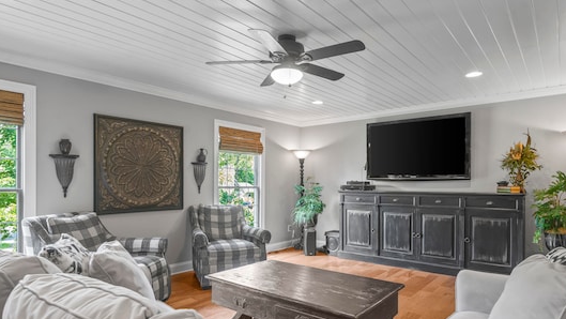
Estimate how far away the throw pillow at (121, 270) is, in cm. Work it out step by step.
Opposite edges: (86, 270), (155, 297)
Real size ≈ 30.2 cm
Size in pixels = √((155 - 86)² + (297 - 270)²) = 74 px
Focal length ≈ 350 px
Depth = focal length · real size / size in pixels = 350 · 30.2 / 74 = 142.8 cm
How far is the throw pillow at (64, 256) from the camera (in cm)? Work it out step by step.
Opposite edges: (44, 245), (85, 272)
Real size ≈ 21.9 cm
Size in pixels = √((85 - 44)² + (272 - 245)²) = 49 px
Depth = focal length · real size / size in pixels = 350 · 21.9 / 49 = 156.4 cm
